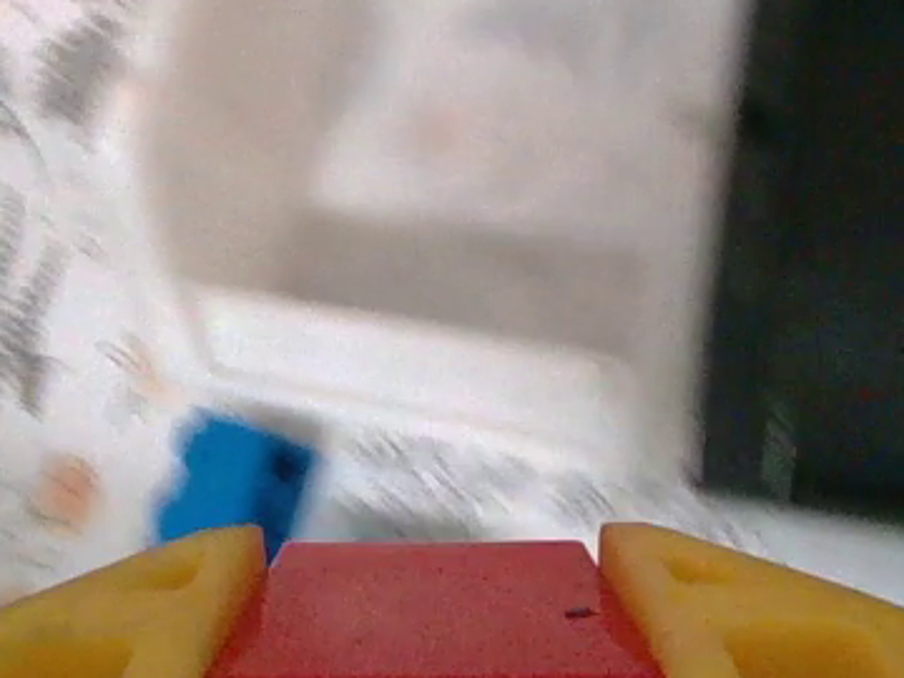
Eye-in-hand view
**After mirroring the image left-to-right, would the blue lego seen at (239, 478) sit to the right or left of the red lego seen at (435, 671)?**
Right.

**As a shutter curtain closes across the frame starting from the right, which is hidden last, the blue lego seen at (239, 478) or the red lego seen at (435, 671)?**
The blue lego.

